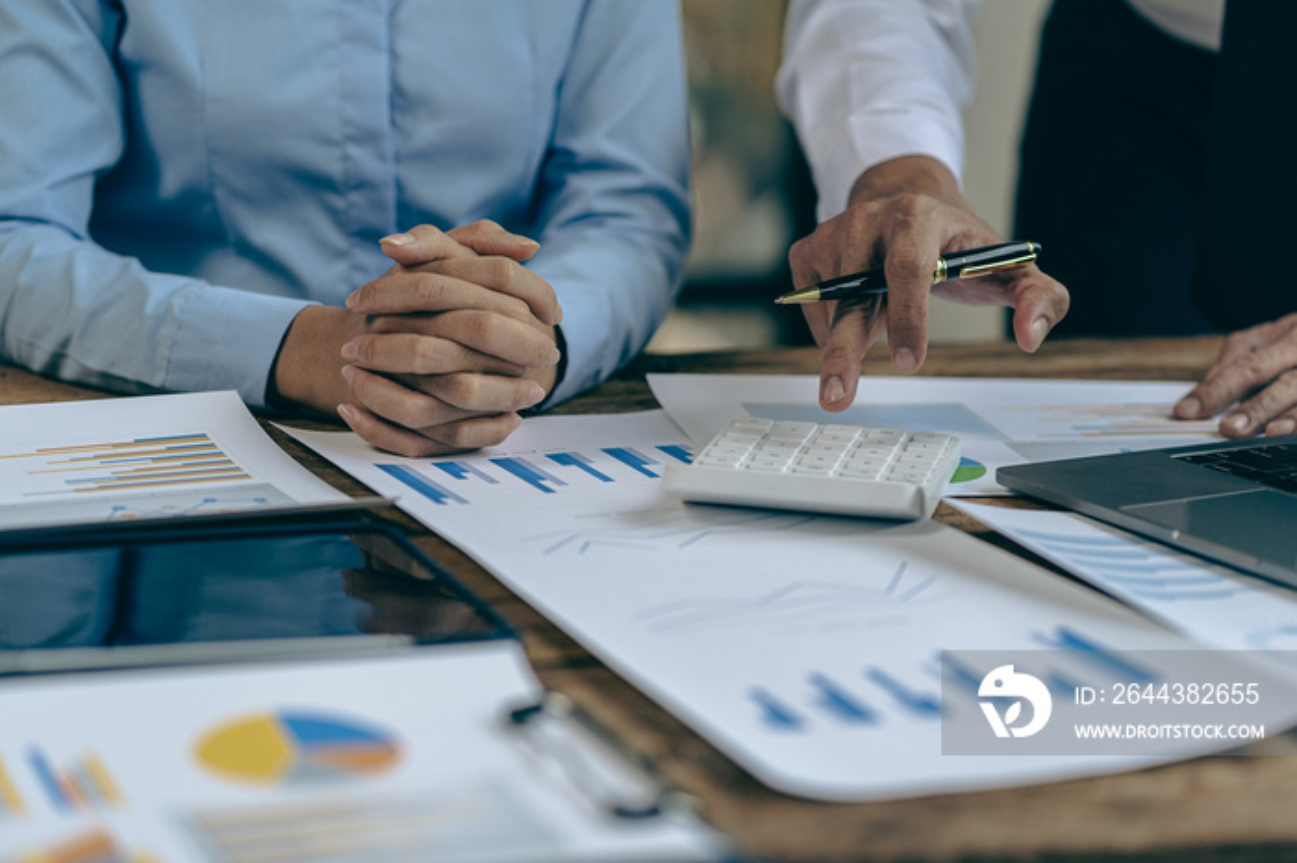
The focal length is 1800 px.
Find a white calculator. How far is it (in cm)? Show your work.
Position in the image: (819, 469)
Opposite edges: (667, 465), (953, 469)
Span in pixels = √((953 - 667)² + (469 - 465)²) = 286 px
Physical span ≈ 12.3 cm
Depth = focal length · physical span / span in pixels = 1800 · 12.3 / 286 = 77.4 cm
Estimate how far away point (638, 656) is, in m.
0.615
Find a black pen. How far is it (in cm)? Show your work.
Position in the image: (942, 273)
Opposite edges: (775, 300), (1038, 250)
Span in pixels = √((1038 - 775)² + (300 - 250)²) = 268 px
Physical span ≈ 13.3 cm
Depth = focal length · physical span / span in pixels = 1800 · 13.3 / 268 = 89.3 cm
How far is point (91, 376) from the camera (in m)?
0.972
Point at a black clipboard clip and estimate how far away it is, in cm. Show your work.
Position in the image: (595, 762)
Opposite edges: (516, 708), (695, 813)
Span in pixels = √((695 - 516)² + (813 - 708)²) = 208 px
Physical span ≈ 6.3 cm
Depth = focal length · physical span / span in pixels = 1800 · 6.3 / 208 = 54.5 cm
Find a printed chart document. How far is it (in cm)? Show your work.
Position in the image: (764, 604)
Opposite edges: (297, 434), (1201, 752)
Span in pixels = √((1201 - 297)² + (752 - 434)²) = 958 px
Physical span ≈ 35.4 cm
Depth = focal length · physical span / span in pixels = 1800 · 35.4 / 958 = 66.5 cm
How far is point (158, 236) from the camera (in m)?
1.126
